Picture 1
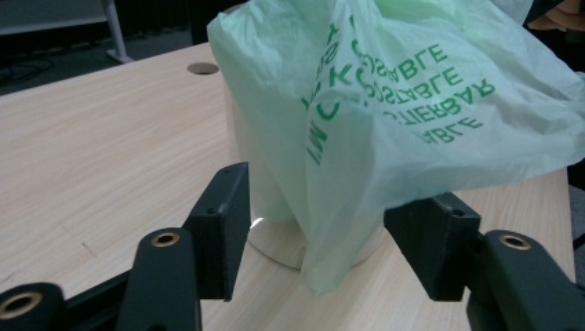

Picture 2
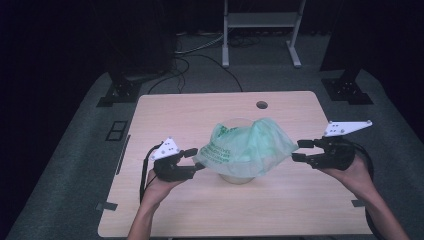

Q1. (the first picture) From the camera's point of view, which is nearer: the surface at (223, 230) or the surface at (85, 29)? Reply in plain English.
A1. The surface at (223, 230), by the look of it.

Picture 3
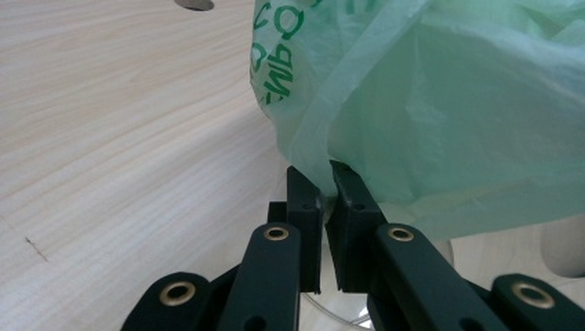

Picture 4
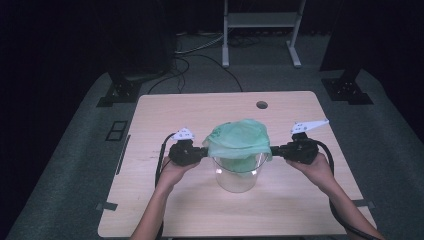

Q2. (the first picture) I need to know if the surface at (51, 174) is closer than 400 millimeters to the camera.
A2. yes

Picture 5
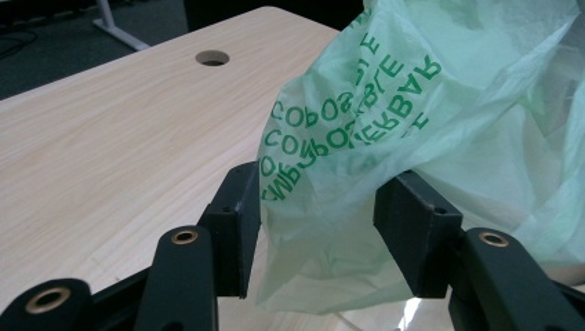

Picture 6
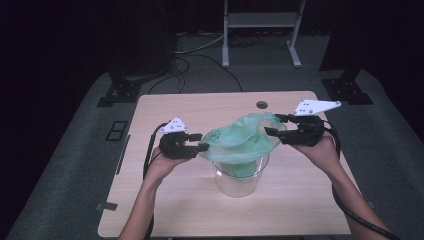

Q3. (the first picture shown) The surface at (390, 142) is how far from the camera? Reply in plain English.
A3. Depth: 77 millimeters.

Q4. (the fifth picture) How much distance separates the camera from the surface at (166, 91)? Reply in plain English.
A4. 372 millimeters or so.

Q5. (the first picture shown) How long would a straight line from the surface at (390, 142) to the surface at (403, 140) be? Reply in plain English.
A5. That's roughly 4 millimeters.

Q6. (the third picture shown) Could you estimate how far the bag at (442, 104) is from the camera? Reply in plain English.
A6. Roughly 91 millimeters from the viewpoint.

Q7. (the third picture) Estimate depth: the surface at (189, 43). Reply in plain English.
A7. Maybe 314 millimeters.

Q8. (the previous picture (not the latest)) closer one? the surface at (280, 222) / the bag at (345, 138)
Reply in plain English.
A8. The nearer one is the bag at (345, 138).

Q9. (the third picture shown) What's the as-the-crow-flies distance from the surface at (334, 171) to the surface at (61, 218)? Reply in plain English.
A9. I'd say 163 millimeters.

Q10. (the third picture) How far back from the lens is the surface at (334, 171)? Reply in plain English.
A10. 97 millimeters.

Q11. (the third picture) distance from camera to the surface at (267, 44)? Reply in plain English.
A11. 97 millimeters from the camera.

